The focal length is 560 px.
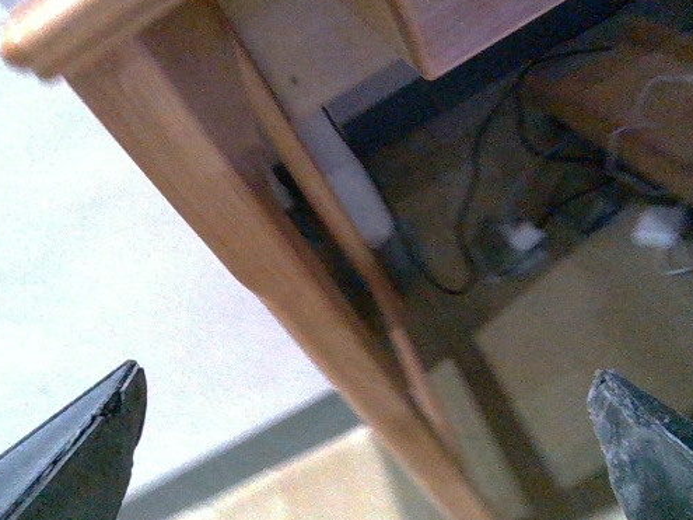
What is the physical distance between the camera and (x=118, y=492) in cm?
8.7

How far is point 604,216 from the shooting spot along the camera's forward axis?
93.5cm

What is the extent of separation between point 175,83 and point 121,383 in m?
0.20

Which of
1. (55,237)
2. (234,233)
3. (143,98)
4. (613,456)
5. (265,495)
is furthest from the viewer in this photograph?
(265,495)

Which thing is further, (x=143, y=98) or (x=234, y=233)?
(x=234, y=233)

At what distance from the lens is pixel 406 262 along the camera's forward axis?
3.206ft

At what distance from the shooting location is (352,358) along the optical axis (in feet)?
1.27

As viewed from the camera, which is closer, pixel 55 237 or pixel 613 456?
pixel 613 456

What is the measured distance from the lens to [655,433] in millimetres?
85

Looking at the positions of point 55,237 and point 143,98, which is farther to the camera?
point 55,237

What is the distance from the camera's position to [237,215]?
0.979 ft

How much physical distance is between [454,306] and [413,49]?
689mm

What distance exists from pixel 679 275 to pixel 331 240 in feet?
1.69

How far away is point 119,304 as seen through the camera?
695mm

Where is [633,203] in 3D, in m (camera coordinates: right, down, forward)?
(0.469, -0.092, 0.938)

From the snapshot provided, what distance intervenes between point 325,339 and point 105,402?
0.29 m

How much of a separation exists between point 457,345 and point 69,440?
820mm

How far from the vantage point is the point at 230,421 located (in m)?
0.90

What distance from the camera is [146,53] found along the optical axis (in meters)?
0.23

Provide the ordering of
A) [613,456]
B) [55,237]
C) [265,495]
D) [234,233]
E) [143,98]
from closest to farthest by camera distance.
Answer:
[613,456] < [143,98] < [234,233] < [55,237] < [265,495]

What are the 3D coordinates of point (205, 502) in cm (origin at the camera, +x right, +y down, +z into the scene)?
(-22.6, 38.6, 87.1)

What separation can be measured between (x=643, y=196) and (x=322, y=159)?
53.8cm

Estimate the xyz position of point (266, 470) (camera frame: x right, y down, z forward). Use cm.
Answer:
(-12.7, 33.3, 87.5)
